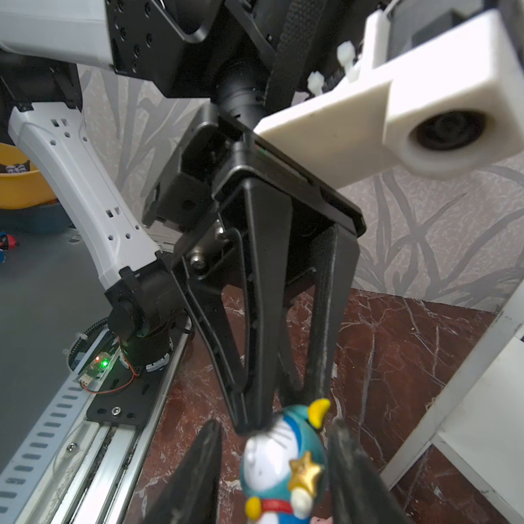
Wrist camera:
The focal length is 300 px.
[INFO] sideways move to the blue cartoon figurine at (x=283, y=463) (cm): right: 0.5
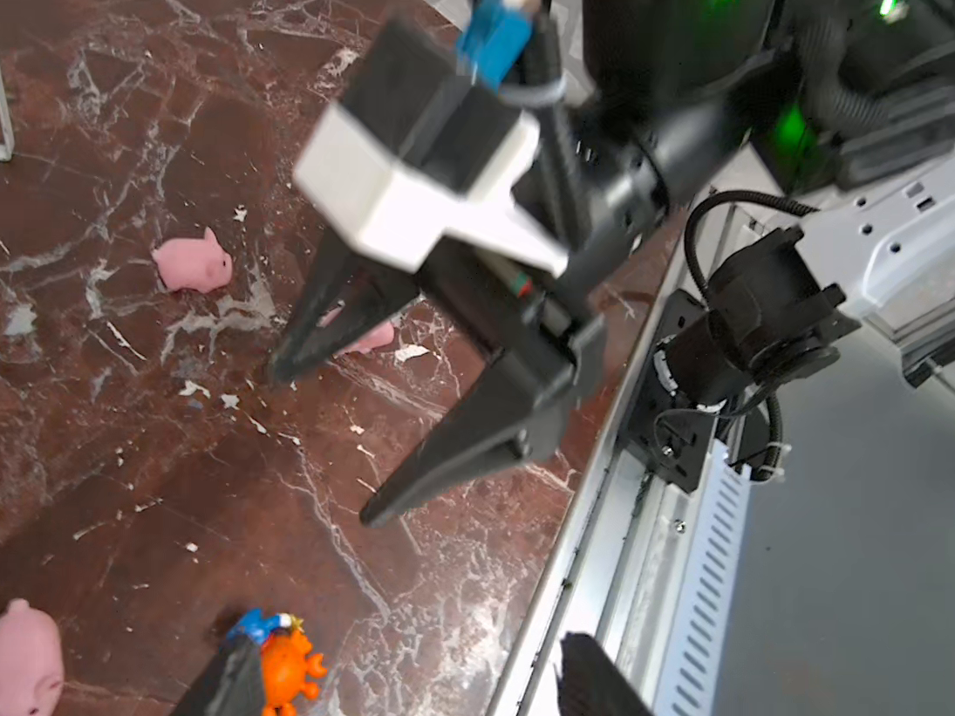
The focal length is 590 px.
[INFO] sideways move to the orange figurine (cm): left: 5.7
